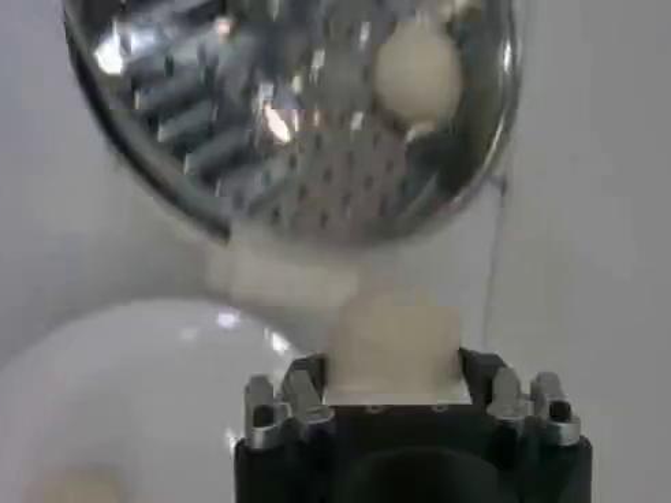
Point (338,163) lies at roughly 13.5 inches from the camera.
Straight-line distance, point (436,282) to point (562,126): 11.6 inches.
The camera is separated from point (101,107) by 11.0 inches.
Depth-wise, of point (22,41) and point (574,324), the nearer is point (22,41).
